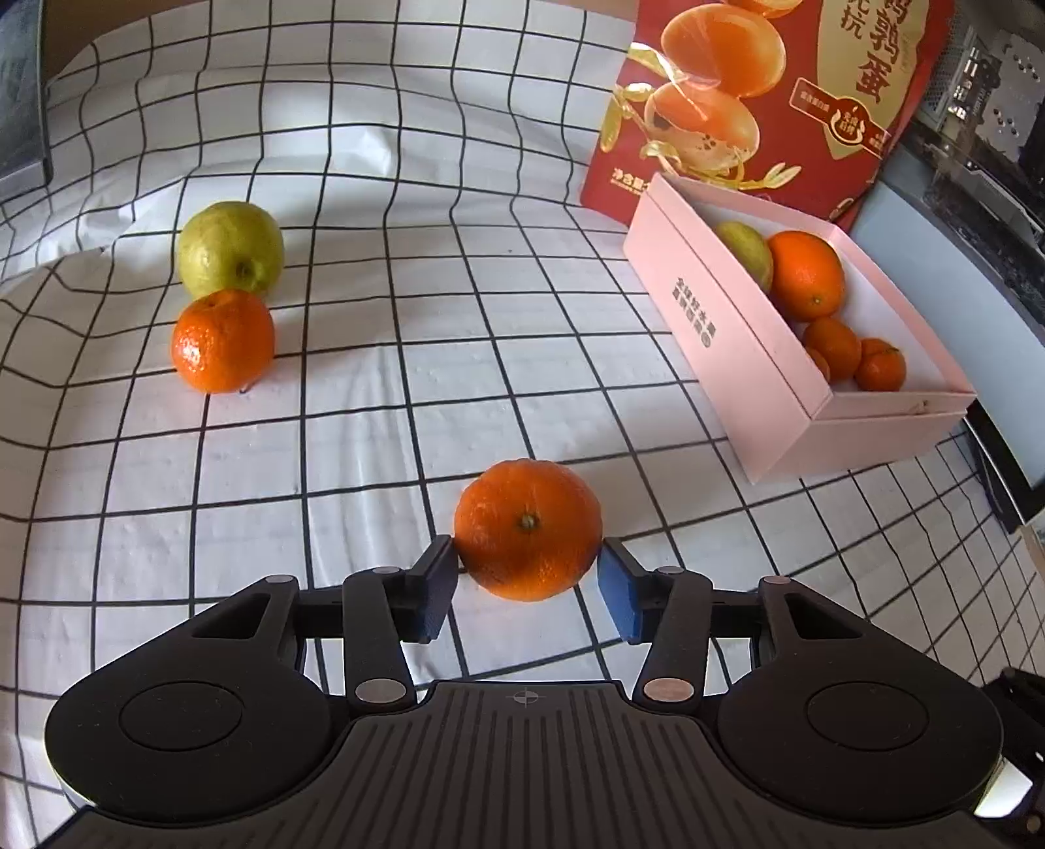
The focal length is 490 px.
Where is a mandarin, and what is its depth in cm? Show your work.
Pixel: (528, 520)
Opposite edges: (454, 529), (601, 529)
Apparent span = 601 - 454 = 147 px
Physical span ≈ 4.2 cm
Depth = focal length * physical span / apparent span = 490 * 4.2 / 147 = 14.0 cm
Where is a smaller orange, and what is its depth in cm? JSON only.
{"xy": [223, 340], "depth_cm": 16.5}
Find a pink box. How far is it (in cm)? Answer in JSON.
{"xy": [789, 426], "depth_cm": 19.3}
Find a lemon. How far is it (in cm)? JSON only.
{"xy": [230, 245], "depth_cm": 18.6}
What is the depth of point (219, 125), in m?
0.226
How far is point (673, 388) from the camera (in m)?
0.250
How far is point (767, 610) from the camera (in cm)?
7.7
